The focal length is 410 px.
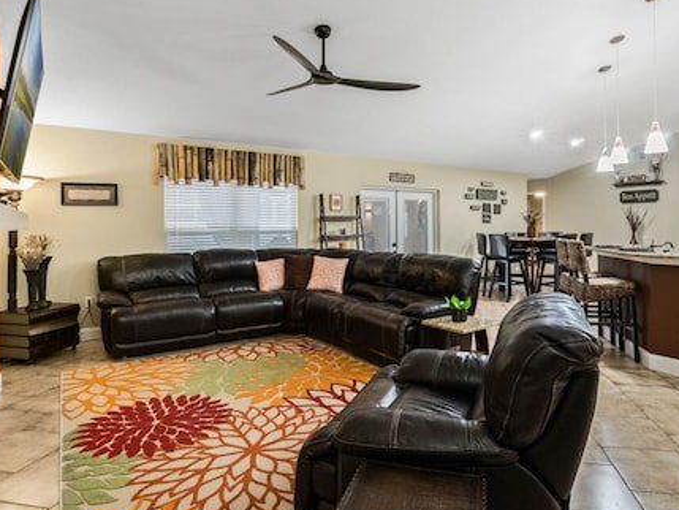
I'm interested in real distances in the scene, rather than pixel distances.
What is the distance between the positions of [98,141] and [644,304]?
19.3 ft

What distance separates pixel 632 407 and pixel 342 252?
3.38 meters

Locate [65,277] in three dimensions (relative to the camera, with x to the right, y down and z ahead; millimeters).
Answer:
(-3005, 226, 4776)

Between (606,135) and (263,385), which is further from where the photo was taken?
(606,135)

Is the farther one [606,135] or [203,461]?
[606,135]

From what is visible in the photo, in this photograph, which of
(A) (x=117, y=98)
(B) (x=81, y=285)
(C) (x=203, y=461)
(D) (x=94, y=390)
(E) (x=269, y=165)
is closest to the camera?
(C) (x=203, y=461)

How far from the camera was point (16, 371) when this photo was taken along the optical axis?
3786 mm

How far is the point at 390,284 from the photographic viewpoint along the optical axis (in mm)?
4539

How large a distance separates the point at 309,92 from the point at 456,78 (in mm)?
1634

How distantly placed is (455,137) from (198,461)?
546 centimetres

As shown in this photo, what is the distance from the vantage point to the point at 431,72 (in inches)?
161

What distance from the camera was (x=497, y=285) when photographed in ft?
25.7

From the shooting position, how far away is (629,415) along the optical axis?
2.61 metres

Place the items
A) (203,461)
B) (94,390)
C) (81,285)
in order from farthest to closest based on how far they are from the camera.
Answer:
(81,285), (94,390), (203,461)

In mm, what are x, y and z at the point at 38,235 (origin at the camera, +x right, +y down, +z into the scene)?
(-3124, -233, 4502)

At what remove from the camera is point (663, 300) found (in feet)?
10.7

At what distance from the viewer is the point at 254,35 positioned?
10.7 feet

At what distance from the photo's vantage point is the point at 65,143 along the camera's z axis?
465 cm

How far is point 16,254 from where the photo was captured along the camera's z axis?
4127mm

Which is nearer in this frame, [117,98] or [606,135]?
[117,98]

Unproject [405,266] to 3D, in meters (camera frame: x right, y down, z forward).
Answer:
(0.73, 0.11, 4.37)

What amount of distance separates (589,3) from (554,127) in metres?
3.18

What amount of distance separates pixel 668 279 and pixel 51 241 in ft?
19.7
